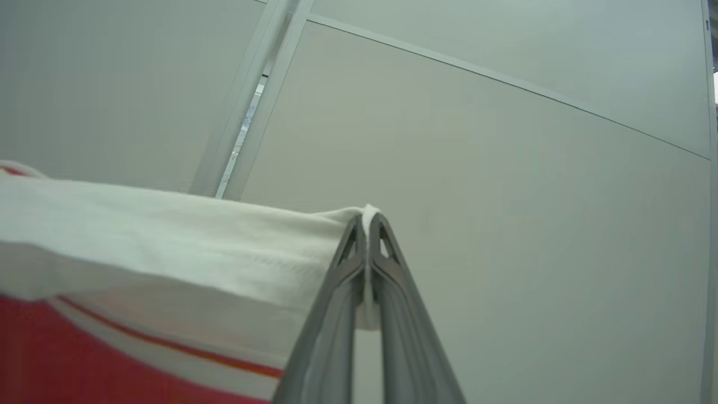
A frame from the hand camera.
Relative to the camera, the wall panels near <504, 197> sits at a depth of 53.5 centimeters.
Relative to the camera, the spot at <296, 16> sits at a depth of 53.7 centimeters.
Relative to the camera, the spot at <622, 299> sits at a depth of 53.3 centimeters.
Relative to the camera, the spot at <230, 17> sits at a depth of 52.3 centimeters.
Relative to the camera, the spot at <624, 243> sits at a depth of 54.6 centimeters.
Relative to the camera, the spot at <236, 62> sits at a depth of 51.6 centimeters.
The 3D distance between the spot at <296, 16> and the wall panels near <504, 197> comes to 53.9 centimeters.
